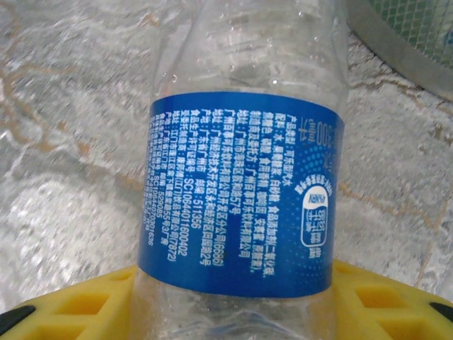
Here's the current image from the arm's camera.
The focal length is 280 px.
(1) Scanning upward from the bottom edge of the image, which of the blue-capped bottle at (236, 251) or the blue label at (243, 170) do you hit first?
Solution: The blue-capped bottle.
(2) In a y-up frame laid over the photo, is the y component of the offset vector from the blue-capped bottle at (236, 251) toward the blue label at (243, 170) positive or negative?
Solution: Positive.
